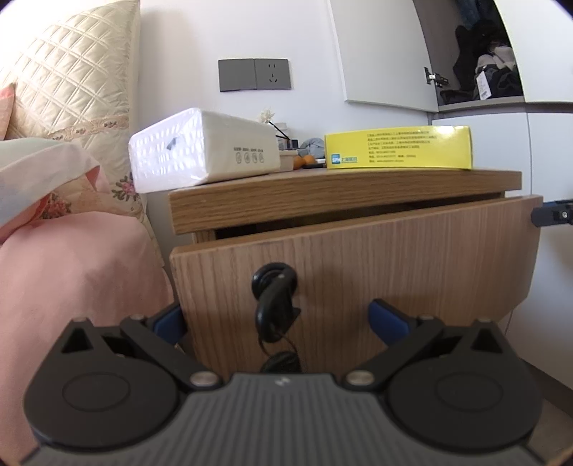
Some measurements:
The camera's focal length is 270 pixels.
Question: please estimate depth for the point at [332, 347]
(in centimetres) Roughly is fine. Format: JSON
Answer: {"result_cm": 14}

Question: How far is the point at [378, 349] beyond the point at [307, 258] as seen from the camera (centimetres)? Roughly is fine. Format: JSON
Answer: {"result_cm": 2}

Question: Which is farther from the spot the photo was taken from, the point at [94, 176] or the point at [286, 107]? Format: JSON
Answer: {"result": "point at [286, 107]"}

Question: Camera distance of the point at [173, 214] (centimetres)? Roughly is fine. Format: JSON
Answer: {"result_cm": 14}

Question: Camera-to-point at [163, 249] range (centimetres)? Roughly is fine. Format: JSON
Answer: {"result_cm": 54}

